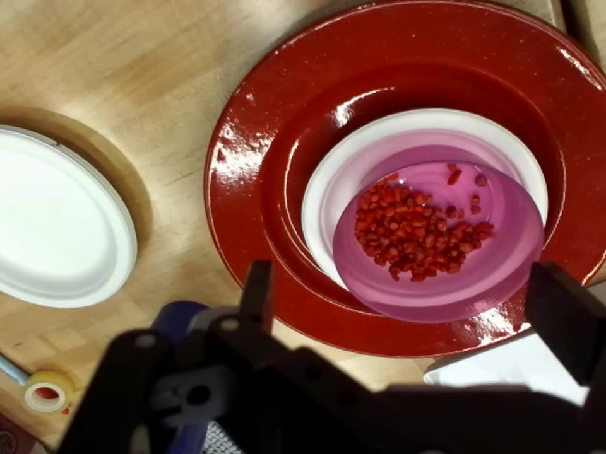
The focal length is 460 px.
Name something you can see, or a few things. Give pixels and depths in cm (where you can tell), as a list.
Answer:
- small white plate (429, 118): 25.7 cm
- red plate (290, 82): 25.7 cm
- tape roll (58, 378): 46.6 cm
- round emblem (4, 442)
- pink bowl (467, 296): 30.7 cm
- white paper plate (32, 215): 34.7 cm

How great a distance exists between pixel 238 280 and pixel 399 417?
26.7 cm

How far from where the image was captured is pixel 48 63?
0.947 ft

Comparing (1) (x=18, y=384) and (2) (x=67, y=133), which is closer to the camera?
(2) (x=67, y=133)

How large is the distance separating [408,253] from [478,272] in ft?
0.16

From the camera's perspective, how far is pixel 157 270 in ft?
1.23

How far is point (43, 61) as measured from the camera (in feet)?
0.94

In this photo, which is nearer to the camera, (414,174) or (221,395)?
(221,395)

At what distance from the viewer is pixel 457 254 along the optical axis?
0.31 meters

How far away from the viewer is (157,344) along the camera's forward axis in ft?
0.34

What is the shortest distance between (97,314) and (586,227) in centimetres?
38.7

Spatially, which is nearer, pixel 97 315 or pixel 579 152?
pixel 579 152

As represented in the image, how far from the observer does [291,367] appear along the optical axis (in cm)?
9.1

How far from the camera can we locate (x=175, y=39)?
0.27 m

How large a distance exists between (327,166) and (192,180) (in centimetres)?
10.0

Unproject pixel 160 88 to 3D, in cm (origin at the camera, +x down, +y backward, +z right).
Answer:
(-8.5, -28.8, -8.7)

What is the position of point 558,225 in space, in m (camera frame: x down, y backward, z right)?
(-0.001, -0.286, 0.160)

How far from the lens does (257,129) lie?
27.5 cm
